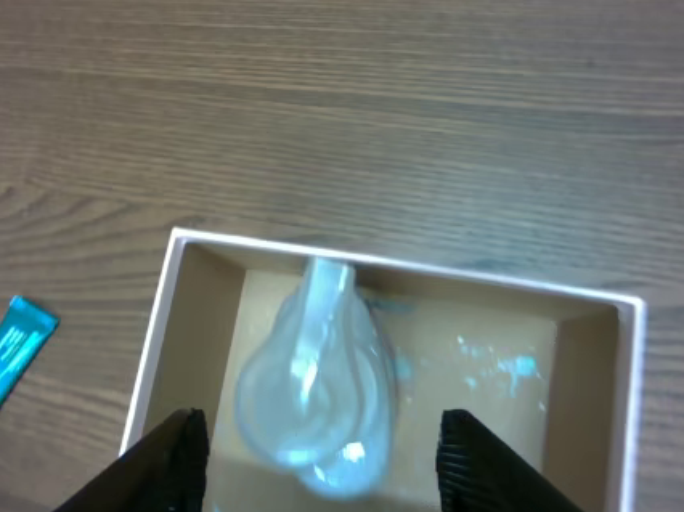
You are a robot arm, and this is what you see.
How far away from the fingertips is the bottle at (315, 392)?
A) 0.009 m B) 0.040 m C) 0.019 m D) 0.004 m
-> B) 0.040 m
